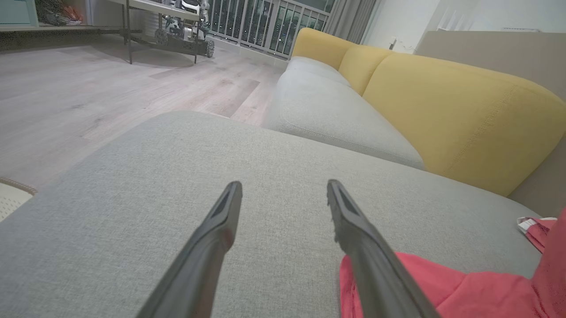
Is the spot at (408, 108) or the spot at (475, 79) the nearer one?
spot at (475, 79)
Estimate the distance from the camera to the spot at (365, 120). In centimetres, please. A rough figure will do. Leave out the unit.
85
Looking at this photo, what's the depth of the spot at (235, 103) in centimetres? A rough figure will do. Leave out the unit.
166
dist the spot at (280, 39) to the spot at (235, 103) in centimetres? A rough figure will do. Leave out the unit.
270
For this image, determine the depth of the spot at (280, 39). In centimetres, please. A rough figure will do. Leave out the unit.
370
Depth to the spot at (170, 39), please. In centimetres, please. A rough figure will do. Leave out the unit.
246
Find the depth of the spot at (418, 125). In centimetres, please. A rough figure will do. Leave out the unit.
90
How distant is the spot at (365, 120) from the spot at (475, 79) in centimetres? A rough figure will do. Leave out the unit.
38
